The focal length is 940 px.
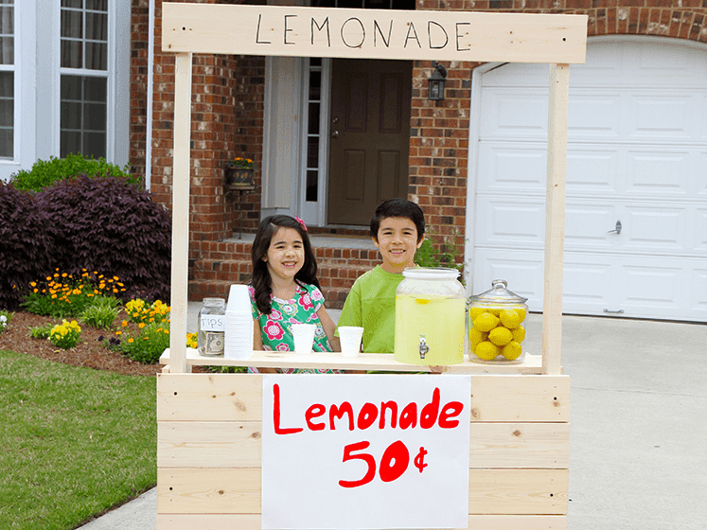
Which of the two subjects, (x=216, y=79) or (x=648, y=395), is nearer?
(x=648, y=395)

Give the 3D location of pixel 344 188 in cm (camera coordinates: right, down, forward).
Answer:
(-11, -87, 1070)

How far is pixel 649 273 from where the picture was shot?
8.37 m

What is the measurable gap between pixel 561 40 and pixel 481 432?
3.65ft

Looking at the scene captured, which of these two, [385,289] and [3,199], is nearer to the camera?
[385,289]

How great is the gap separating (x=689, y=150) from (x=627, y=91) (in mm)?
750

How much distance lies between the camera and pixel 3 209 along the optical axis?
292 inches

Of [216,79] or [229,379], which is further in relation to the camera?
[216,79]

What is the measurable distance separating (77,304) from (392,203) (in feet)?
14.5

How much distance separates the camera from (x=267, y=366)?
2660 millimetres

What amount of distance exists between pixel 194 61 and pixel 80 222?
6.53 feet

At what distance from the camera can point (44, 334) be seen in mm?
6414

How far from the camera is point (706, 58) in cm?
812

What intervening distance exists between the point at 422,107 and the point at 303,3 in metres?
2.50

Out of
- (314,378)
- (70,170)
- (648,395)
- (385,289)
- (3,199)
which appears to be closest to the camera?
(314,378)

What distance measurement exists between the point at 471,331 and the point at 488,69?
6.16 m

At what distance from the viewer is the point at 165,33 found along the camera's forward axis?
2555 mm

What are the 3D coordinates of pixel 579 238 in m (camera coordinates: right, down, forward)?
(2.05, -0.24, 8.52)

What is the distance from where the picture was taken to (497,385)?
264 cm

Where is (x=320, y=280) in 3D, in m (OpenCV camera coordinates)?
(-0.30, 0.14, 8.63)

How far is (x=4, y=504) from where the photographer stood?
358 cm

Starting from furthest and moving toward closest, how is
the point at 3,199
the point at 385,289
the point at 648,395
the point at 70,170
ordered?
1. the point at 70,170
2. the point at 3,199
3. the point at 648,395
4. the point at 385,289

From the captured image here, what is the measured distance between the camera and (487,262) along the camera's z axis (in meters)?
8.70
